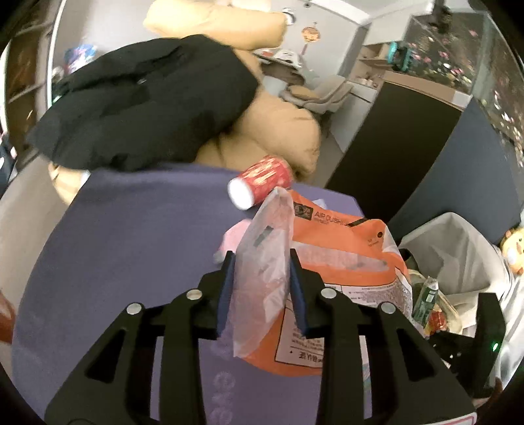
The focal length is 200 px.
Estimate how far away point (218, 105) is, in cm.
42.8
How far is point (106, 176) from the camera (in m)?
0.27
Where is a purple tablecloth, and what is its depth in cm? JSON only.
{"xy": [130, 248], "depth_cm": 20.6}
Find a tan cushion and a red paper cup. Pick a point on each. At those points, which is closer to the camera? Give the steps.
Tan cushion: pixel (278, 130), depth ≈ 46.8 cm
Red paper cup: pixel (262, 184), depth ≈ 28.7 cm
Comparison: 28.7 < 46.8
Closer to the camera: red paper cup
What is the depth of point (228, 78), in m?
0.46
